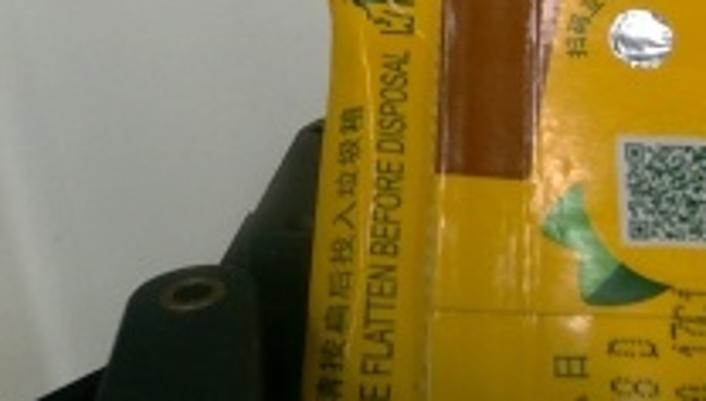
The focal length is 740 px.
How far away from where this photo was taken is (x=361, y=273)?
0.248 feet

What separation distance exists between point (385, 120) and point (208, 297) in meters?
0.025

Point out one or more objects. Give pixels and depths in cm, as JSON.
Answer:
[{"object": "yellow drink carton", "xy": [537, 249], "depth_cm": 7.1}]

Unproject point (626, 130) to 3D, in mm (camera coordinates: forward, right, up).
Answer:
(71, 28, 7)

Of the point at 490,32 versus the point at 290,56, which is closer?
the point at 490,32

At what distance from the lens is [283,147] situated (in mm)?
248

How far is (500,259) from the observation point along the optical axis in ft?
0.233

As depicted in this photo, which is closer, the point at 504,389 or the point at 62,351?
the point at 504,389

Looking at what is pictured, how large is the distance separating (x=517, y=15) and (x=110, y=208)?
0.654 ft

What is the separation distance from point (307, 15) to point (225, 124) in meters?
0.047

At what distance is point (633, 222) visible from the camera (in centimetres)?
7.0

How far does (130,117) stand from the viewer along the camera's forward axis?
10.17 inches

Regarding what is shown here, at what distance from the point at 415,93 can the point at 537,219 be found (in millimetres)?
18

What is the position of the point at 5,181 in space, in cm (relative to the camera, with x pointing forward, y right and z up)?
(25.7, -10.9, 0.7)

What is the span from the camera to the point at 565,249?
70mm

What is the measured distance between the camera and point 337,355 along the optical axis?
0.074 meters

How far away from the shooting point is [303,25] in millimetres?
259
